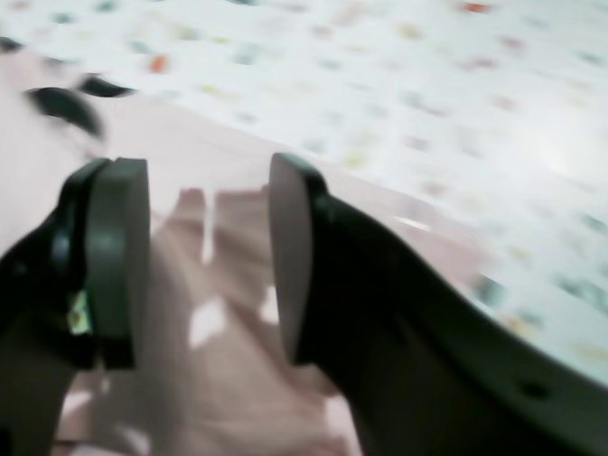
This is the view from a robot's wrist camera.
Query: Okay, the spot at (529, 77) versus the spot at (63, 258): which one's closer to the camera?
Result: spot at (63, 258)
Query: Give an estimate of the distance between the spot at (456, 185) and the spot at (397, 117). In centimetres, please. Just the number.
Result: 5.1
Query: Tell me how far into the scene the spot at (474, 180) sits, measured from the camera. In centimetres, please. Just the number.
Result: 30.4
